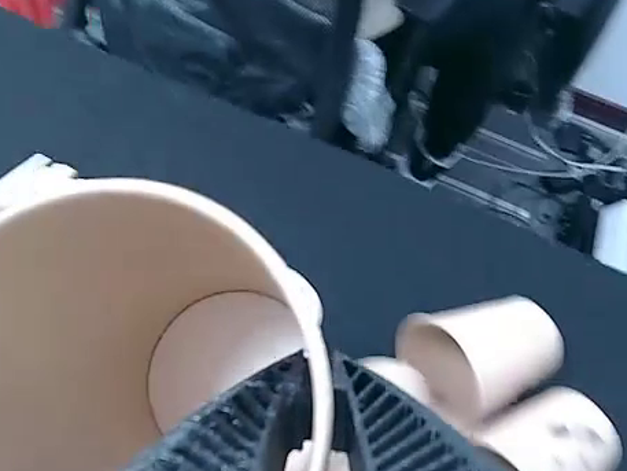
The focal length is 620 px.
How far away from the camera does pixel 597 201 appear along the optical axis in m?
1.417

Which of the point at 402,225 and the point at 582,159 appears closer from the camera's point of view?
the point at 402,225

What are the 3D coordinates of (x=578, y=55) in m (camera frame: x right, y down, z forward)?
(0.638, -0.433, 1.487)

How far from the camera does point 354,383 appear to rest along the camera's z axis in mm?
122

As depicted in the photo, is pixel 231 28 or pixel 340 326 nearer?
pixel 340 326

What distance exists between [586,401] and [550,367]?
0.045m

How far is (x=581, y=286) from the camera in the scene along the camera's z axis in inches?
18.09

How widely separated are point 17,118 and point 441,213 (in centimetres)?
33.6

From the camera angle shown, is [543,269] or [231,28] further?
[231,28]

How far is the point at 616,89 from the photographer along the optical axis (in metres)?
1.545

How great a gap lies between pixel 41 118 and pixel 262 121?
0.555ft

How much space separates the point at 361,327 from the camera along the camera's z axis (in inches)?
16.63

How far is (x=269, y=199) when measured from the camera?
47.9cm

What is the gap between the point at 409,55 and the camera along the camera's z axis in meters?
0.983

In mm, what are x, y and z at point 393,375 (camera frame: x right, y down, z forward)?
(45, 79, 345)

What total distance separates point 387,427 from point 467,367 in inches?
10.36

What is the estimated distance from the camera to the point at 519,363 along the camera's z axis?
37.6 cm

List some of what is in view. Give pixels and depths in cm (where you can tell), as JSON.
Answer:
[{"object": "held cup", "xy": [63, 338]}, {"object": "loose cups", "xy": [482, 346], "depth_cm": 35.8}]
